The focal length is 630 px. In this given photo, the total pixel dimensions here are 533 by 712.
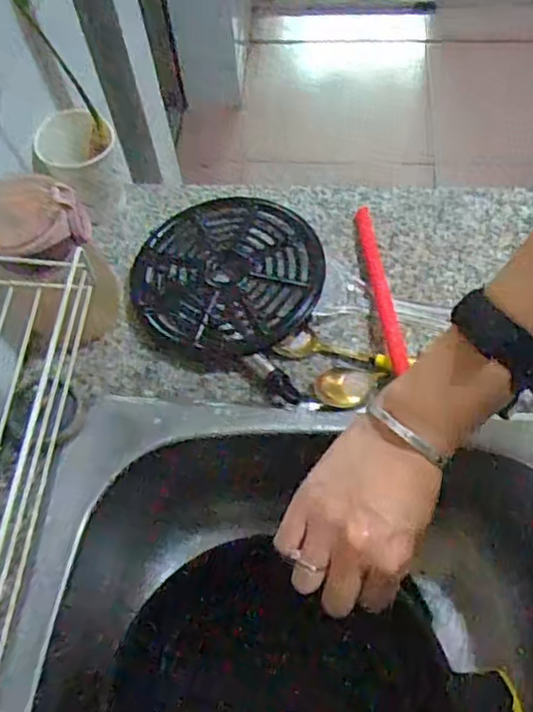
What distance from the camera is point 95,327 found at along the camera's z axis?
53.8cm

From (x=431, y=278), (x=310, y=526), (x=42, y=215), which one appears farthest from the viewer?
(x=431, y=278)

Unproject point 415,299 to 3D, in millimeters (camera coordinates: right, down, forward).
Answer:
(127, -48, 537)

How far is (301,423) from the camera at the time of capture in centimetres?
49.2

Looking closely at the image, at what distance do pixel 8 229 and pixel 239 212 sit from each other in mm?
215

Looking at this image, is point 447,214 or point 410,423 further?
point 447,214

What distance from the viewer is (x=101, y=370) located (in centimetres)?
52.5

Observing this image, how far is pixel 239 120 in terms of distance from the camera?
1.777 meters

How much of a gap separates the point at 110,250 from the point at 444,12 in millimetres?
1754

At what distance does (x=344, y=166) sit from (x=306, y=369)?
4.850ft

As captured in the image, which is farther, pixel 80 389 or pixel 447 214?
pixel 447 214

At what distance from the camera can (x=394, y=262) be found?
1.824 feet

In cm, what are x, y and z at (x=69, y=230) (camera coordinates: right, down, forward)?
(-13.6, -8.7, 43.5)

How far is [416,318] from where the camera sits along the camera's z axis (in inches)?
20.84

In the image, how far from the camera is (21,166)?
0.508 meters

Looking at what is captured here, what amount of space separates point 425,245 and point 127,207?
27.8 centimetres

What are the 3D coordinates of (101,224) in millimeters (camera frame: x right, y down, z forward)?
(-153, -123, 585)

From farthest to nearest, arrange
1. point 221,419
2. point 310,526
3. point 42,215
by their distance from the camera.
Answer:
point 221,419 → point 42,215 → point 310,526

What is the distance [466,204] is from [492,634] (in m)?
0.358

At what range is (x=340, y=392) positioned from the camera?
0.490m

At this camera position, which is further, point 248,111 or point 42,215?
point 248,111

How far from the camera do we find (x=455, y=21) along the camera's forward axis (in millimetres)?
1952

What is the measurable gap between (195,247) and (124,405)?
0.153m
